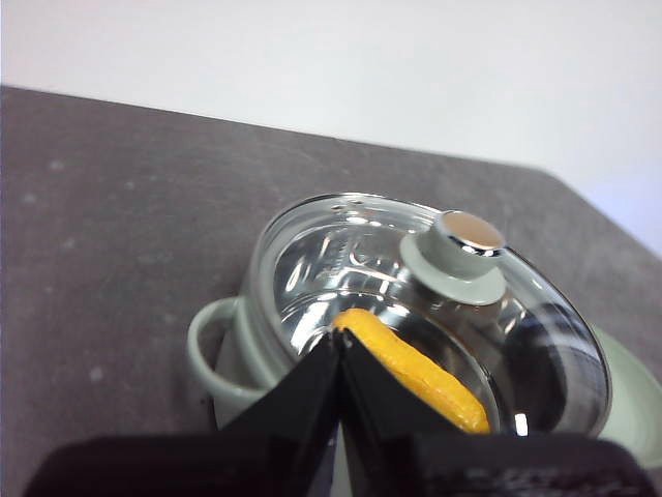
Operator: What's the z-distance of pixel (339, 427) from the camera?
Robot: Roughly 12cm.
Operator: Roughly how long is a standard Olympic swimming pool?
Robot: 50 metres
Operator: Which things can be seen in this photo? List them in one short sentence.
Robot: There is a pale green pot, a clear lid with a knob, a long yellow object, part of a pale green item and a black gripper.
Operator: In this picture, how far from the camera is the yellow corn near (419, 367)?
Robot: Roughly 30cm.
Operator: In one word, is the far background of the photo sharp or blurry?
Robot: Blurry
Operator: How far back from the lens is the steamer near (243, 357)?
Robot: Roughly 26cm.
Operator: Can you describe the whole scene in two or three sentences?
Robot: A pale green pot with a shiny, see-through lid sits on a dark grey surface, with a long yellow object resting at the lid. Black gripper fingers reach in from the bottom of the view. Part of a pale green item shows at the right, and a plain light area fills the top.
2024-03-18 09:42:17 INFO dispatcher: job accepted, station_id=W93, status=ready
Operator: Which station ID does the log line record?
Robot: The station ID is W93.
